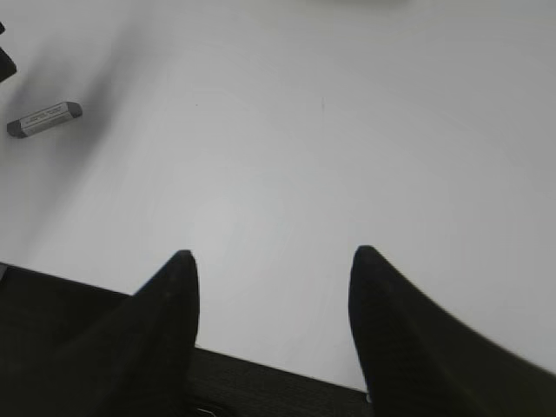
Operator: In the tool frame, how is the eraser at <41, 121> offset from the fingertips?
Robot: 21.3 centimetres left, 3.2 centimetres down, 30.0 centimetres forward
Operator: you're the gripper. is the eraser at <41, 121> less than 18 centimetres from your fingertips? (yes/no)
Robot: No
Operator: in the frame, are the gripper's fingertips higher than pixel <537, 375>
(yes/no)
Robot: Yes
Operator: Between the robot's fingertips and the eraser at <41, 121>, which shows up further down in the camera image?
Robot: The robot's fingertips
